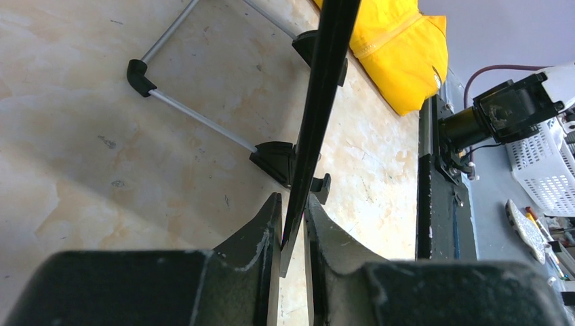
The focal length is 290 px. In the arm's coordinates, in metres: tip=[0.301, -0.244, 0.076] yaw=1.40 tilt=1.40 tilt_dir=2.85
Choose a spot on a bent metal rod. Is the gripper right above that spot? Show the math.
Bent metal rod: pixel (193, 114)
Spot straight below the gripper: (234, 230)
Error right in the image: about -0.042 m
Error up in the image: about 0.075 m
Image right, in the arm's axes = (cos(yaw), sin(yaw)) = (cos(1.40), sin(1.40)) = (0.170, 0.985)
Image up, in the arm's axes = (-sin(yaw), cos(yaw)) = (-0.985, 0.170)
Move = error right * image right + error up * image up = -0.042 * (0.170, 0.985) + 0.075 * (-0.985, 0.170) = (-0.081, -0.029) m
Target = tip + move = (0.301, -0.244) + (-0.081, -0.029) = (0.220, -0.273) m
Length of the move = sqrt((-0.081)^2 + (-0.029)^2) = 0.086 m
Lined up (within 0.02 m)? 0.086 >= 0.02, so no
